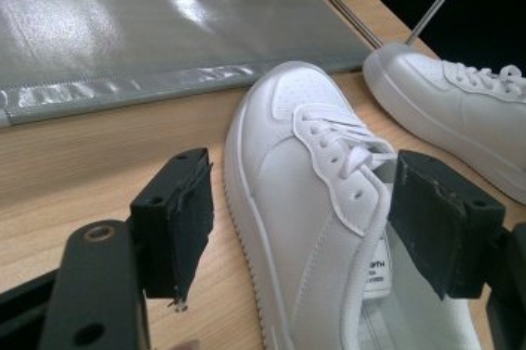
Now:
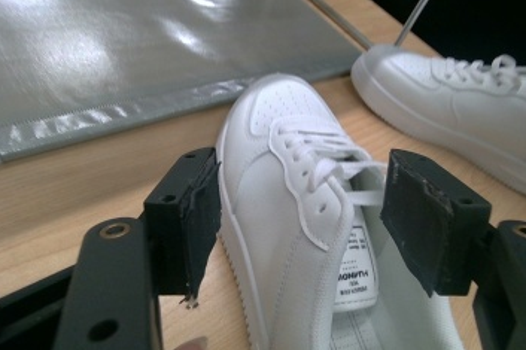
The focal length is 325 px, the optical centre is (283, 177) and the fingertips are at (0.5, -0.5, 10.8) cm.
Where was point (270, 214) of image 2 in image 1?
[295, 198]
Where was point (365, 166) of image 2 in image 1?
[389, 158]
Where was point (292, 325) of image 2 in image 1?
[320, 308]
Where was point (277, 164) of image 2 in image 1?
[303, 149]
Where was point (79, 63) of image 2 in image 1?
[92, 29]
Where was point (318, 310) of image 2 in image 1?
[350, 294]
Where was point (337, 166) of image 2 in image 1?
[369, 155]
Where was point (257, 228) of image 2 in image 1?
[279, 212]
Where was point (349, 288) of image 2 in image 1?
[367, 277]
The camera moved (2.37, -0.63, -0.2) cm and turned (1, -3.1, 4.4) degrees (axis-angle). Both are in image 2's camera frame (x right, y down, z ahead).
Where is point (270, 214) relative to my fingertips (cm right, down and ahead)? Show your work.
Match in image 1: (295, 198)
Lens distortion: small
Corrected for the turn = (295, 198) rotated by (-1, 3.1, -4.4) degrees = (314, 202)
Disparity in x = 314 - 270 = 44 px
Pixels from centre = 314 - 283 = 31 px
Depth = (focal length * move right - pixels from centre * move ahead) / disparity = (325 * 2.37 - 31 * (-0.2)) / 44 = (770.25 - (-6.2)) / 44 = 776.45 / 44 = 17.6 cm
Right of the camera = (x - centre x) * depth / focal length = (270 - 283) * 17.6 / 325 = -0.7 cm
Down from the camera = (y - centre y) * depth / focal length = (214 - 177) * 17.6 / 325 = 2.0 cm
From the fingertips = (right, down, depth) - fingertips = (-0.7, 2.0, 17.6) - (0.5, -0.5, 10.8) = (-1.2, 2.5, 6.8) cm
Is that point where the fingertips would close? no
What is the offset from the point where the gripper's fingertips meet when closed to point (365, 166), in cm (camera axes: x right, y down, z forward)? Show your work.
Match in image 1: (389, 158)
Lens distortion: small
Corrected for the turn = (389, 158) rotated by (-1, 3.1, -4.4) degrees = (407, 154)
Disparity in x = 407 - 365 = 42 px
Pixels from centre = 407 - 283 = 124 px
Depth = (focal length * move right - pixels from centre * move ahead) / disparity = (325 * 2.37 - 124 * (-0.2)) / 42 = (770.25 - (-24.8)) / 42 = 795.05 / 42 = 18.9 cm
Right of the camera = (x - centre x) * depth / focal length = (365 - 283) * 18.9 / 325 = 4.8 cm
Down from the camera = (y - centre y) * depth / focal length = (166 - 177) * 18.9 / 325 = -0.6 cm
From the fingertips = (right, down, depth) - fingertips = (4.8, -0.6, 18.9) - (0.5, -0.5, 10.8) = (4.3, -0.1, 8.1) cm
Is that point where the fingertips would close? no
